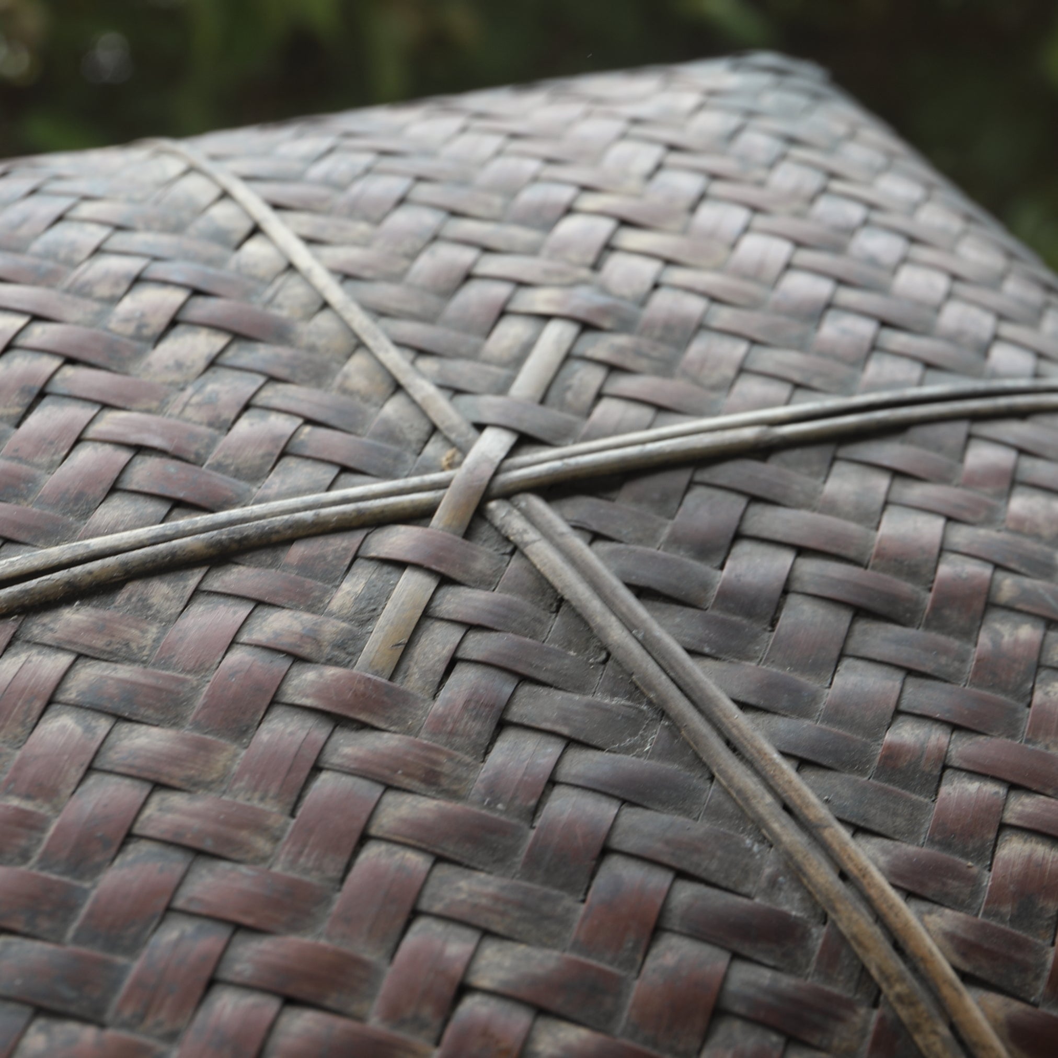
How wide should I open the fingers to get around the bamboo binding cord @ [461, 504]? I need it in cm. Leave out the unit.

0.6

